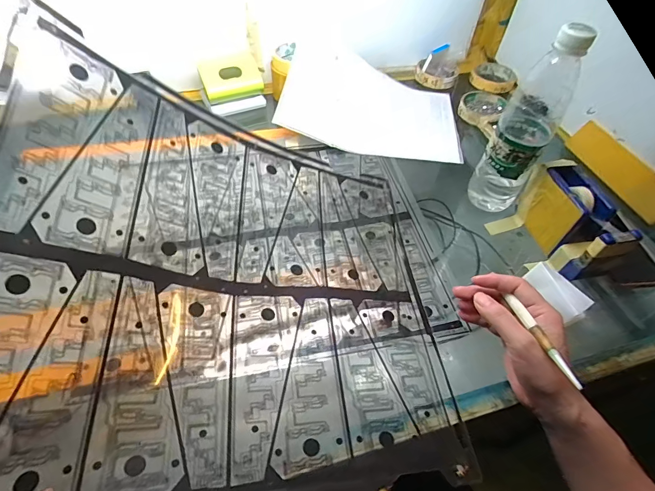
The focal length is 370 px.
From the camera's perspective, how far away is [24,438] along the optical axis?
0.23 meters

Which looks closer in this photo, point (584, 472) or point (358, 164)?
point (584, 472)

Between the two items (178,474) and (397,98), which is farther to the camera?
(397,98)

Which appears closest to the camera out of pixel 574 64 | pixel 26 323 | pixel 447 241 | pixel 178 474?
pixel 26 323

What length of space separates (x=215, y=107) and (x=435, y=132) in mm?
397

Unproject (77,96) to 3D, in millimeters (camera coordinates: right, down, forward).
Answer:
(-191, -115, 285)

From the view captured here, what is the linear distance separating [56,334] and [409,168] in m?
0.63

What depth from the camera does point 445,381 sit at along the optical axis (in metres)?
0.36

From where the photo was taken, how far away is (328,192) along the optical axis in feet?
1.57

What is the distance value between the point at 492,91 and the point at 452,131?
0.19 m

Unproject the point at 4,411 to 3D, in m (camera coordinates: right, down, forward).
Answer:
(-0.192, 0.099, 0.221)

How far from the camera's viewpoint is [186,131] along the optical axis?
362 mm

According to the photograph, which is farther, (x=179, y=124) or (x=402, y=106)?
(x=402, y=106)

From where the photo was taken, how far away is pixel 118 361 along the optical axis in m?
0.28

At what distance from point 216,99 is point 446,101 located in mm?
420

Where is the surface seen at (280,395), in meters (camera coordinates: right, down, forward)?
(-0.040, 0.128, 0.318)

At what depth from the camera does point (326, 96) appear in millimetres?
854

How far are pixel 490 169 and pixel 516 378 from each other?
264mm

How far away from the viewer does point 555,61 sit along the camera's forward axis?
1.244 feet

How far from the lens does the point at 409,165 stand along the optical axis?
0.72 meters

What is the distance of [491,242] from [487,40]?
46.8cm

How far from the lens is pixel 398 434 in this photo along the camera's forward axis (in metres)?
0.33

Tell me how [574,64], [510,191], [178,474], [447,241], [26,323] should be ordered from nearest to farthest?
1. [26,323]
2. [178,474]
3. [574,64]
4. [510,191]
5. [447,241]
